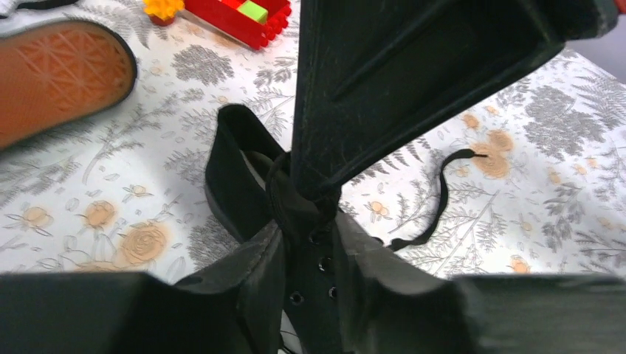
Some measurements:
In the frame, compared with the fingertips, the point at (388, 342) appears lower.
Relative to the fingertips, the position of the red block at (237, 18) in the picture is higher.
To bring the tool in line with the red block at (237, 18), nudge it left.
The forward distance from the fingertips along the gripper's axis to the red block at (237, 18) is 266 mm.
